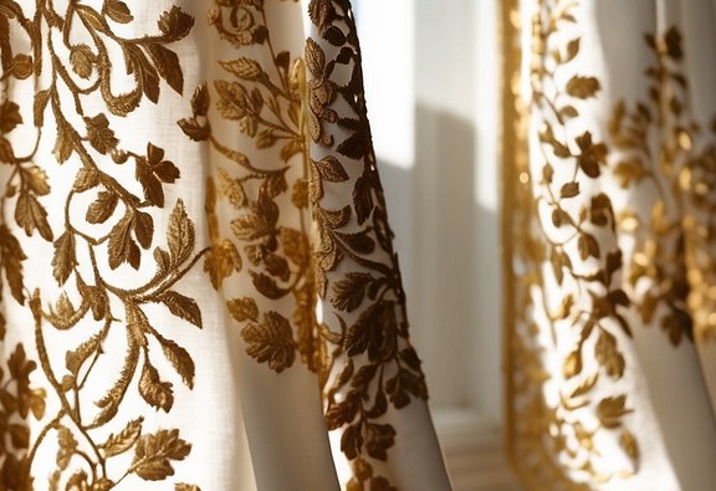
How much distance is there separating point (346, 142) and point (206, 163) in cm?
13

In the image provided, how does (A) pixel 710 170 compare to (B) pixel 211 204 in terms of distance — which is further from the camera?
(A) pixel 710 170

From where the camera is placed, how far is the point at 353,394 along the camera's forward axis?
3.95 ft

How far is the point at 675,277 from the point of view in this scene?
1.61 metres

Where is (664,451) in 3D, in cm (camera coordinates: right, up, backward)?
(37, -25, -158)

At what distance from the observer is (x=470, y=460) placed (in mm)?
1823

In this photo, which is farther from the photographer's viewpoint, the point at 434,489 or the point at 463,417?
the point at 463,417

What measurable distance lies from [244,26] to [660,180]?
0.69 meters

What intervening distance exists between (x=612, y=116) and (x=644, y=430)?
0.39m

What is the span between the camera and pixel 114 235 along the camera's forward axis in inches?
42.5

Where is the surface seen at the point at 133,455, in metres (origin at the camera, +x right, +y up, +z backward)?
(-0.18, -0.17, -1.09)

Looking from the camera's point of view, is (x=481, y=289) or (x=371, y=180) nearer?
(x=371, y=180)

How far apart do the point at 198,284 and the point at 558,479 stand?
29.3 inches

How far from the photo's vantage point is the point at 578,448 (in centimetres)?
167

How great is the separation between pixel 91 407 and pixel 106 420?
0.02m

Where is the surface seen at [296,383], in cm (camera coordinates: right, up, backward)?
(-5, -12, -113)

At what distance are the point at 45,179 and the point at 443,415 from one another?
92 cm

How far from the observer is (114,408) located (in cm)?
108

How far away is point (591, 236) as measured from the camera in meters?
1.60

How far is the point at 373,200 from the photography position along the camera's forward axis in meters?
1.22

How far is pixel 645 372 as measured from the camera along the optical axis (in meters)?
1.60
